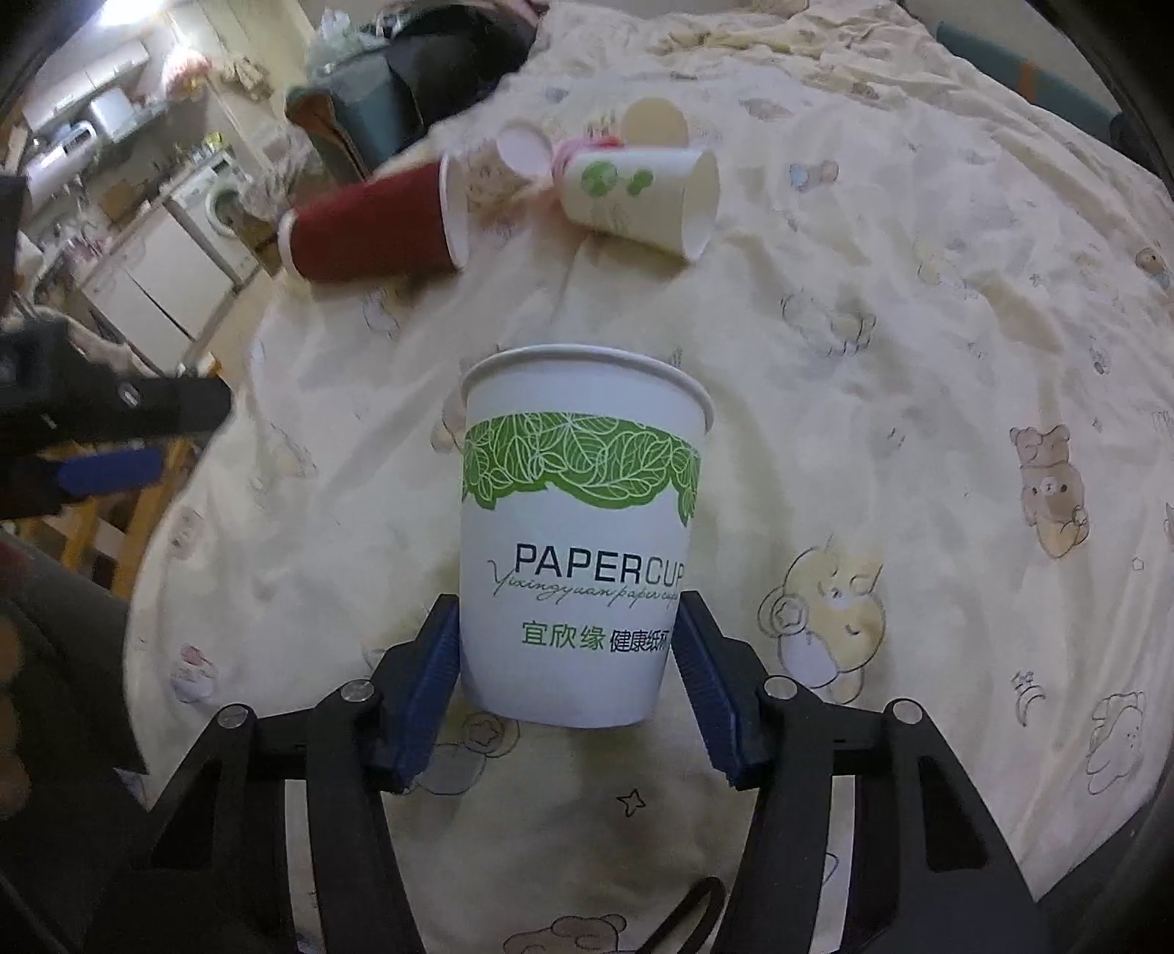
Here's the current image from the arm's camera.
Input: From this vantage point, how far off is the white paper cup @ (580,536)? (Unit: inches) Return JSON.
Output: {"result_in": 3.6}
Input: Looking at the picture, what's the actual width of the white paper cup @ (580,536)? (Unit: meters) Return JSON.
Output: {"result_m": 0.054}
